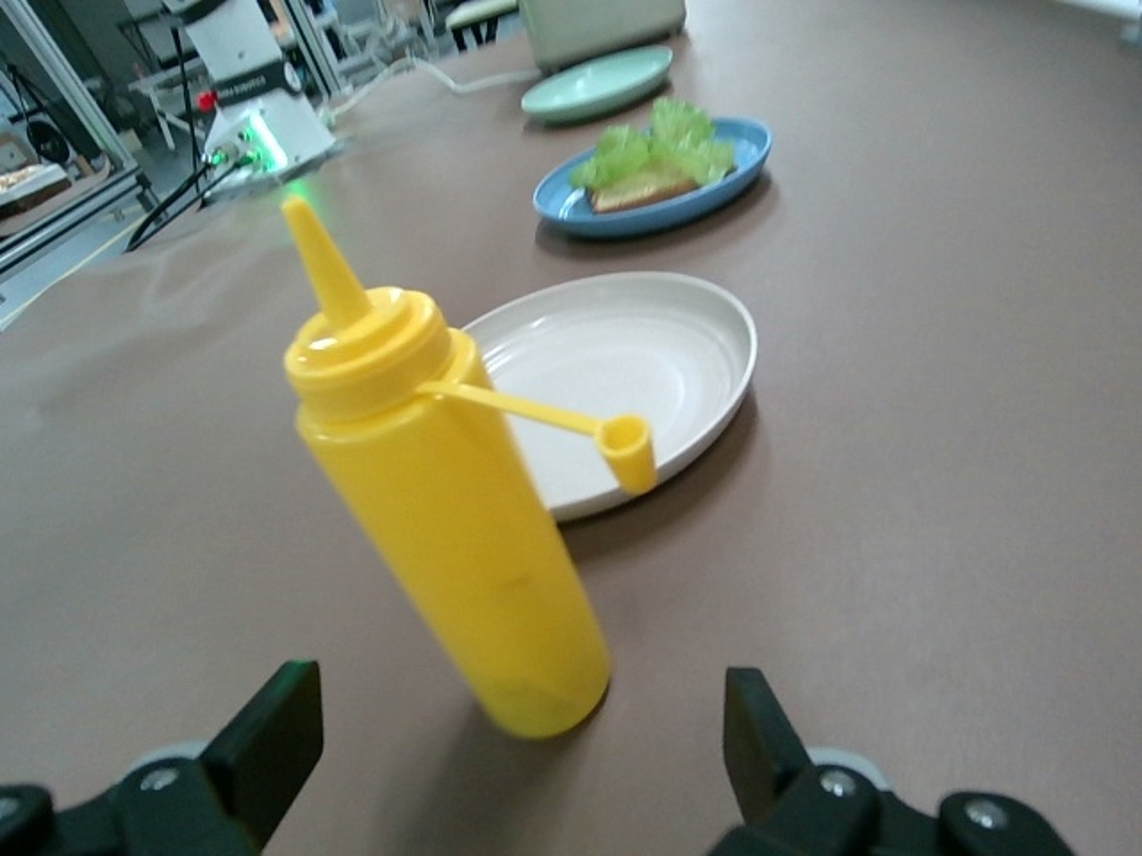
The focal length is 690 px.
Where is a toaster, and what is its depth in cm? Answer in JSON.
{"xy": [568, 31], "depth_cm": 106.6}
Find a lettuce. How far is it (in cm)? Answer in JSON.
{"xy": [680, 147], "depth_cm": 54.1}
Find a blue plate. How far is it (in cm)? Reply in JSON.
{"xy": [561, 204], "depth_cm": 58.4}
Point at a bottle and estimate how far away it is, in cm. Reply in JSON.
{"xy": [425, 468], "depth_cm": 16.0}
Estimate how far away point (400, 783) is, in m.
0.23
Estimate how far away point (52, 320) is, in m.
0.81
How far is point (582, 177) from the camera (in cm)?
58.7
